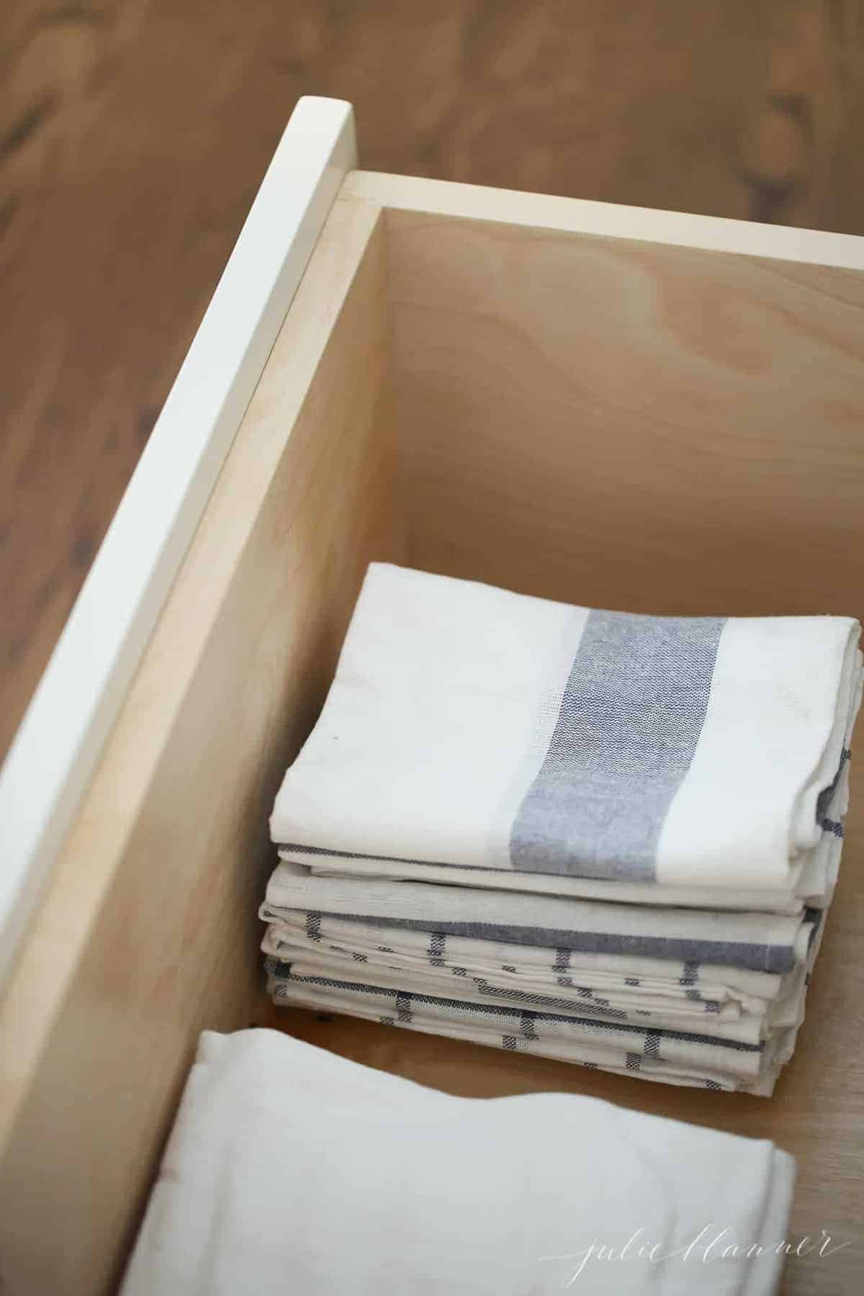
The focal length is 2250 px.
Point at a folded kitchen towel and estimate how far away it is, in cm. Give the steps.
Location: (552, 921)
Edge pixels: (268, 891), (805, 945)
Size in pixels = √((805 - 268)² + (945 - 891)²) = 540 px
True size ≈ 23.0 cm
Depth = focal length · true size / size in pixels = 2250 · 23.0 / 540 = 95.8 cm
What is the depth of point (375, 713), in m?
1.028
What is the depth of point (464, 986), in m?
1.002
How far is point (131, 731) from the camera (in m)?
0.897
